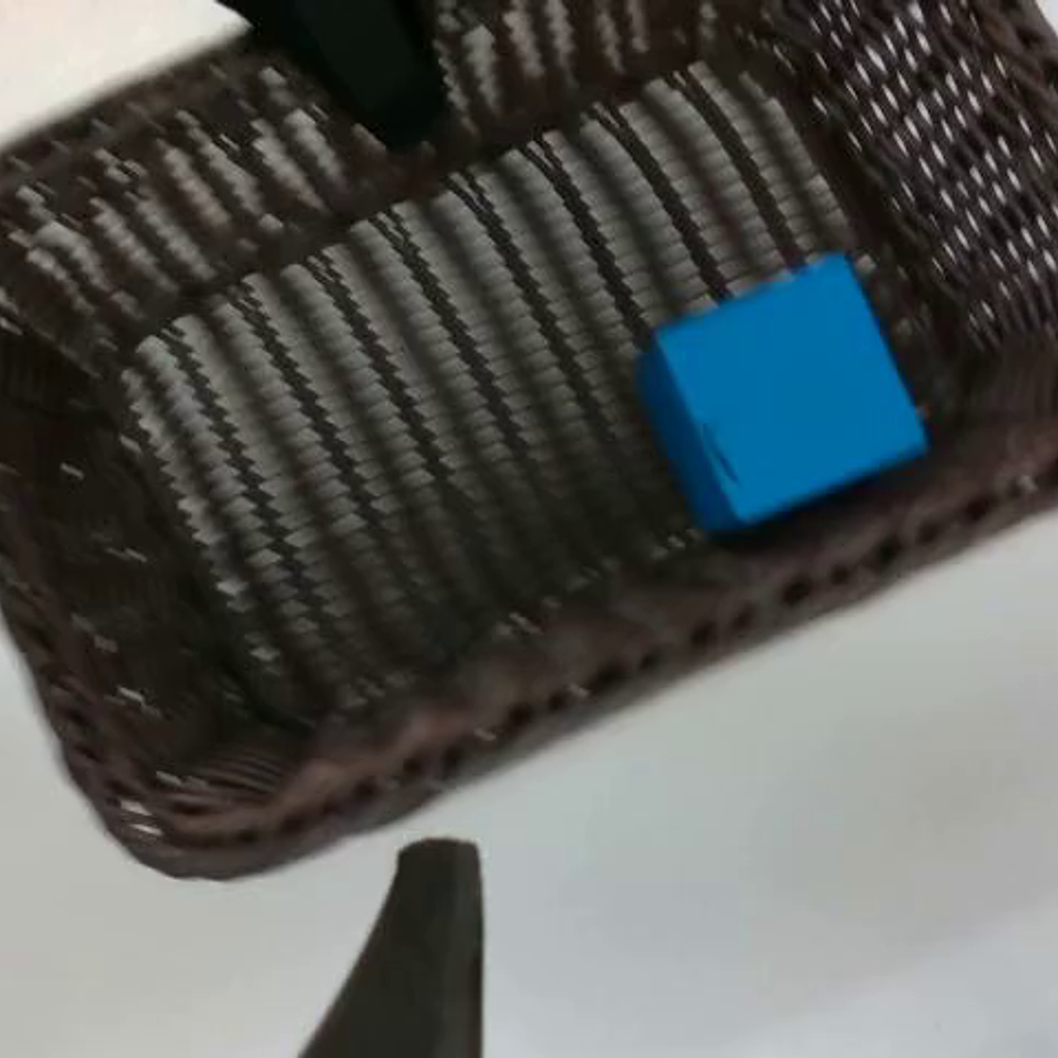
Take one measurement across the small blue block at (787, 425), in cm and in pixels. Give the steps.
True size ≈ 6.0 cm
Opposite edges: (734, 300), (818, 497)
Size in the image = √((818 - 734)² + (497 - 300)²) = 214 px
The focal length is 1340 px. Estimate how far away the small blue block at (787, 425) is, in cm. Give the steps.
Distance from the camera = focal length · true size / size in the image = 1340 · 6.0 / 214 = 37.6 cm
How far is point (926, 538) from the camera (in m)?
0.319
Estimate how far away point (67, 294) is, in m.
0.445
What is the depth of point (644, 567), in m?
0.442
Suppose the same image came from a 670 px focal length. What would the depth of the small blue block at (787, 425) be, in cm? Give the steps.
Distance from the camera = focal length · true size / size in the image = 670 · 6.0 / 214 = 18.8 cm
